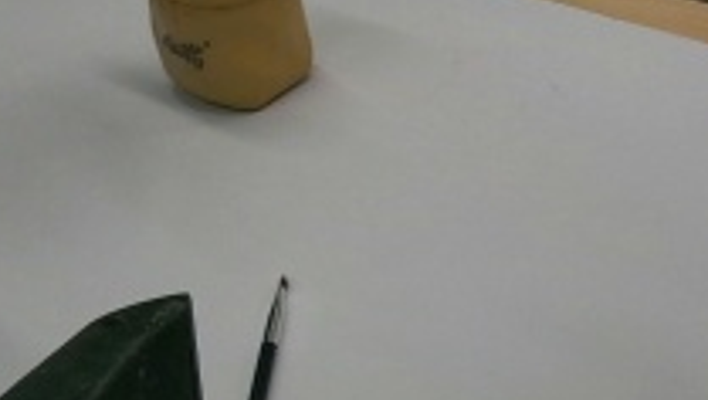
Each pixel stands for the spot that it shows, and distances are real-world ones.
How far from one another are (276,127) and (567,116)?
0.149 m

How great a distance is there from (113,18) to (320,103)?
193 millimetres

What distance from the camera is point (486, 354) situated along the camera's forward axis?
256mm

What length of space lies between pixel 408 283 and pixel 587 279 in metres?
0.071

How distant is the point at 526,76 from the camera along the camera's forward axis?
0.405 meters

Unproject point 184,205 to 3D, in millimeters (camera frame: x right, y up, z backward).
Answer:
(-76, -3, -350)

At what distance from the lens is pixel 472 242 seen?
0.304m

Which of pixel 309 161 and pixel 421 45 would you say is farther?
pixel 421 45

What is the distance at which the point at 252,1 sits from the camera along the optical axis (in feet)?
1.237

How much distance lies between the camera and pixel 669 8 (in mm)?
493

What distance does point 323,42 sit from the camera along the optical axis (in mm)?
464

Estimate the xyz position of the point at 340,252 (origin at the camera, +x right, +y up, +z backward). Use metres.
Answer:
(-0.005, -0.022, -0.309)

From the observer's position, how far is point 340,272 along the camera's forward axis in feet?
0.983

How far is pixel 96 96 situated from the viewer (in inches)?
17.35

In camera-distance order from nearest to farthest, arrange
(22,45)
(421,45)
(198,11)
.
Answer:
(198,11)
(421,45)
(22,45)

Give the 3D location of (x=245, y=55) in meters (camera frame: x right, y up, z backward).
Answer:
(-0.053, 0.071, -0.390)

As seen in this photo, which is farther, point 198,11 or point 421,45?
point 421,45

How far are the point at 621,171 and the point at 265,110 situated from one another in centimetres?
18.8

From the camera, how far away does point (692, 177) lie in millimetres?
319

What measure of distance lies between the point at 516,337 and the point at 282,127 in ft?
0.605

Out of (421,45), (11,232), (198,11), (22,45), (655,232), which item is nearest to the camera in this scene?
(655,232)

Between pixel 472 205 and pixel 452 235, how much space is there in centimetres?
2.1

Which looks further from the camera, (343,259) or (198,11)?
(198,11)
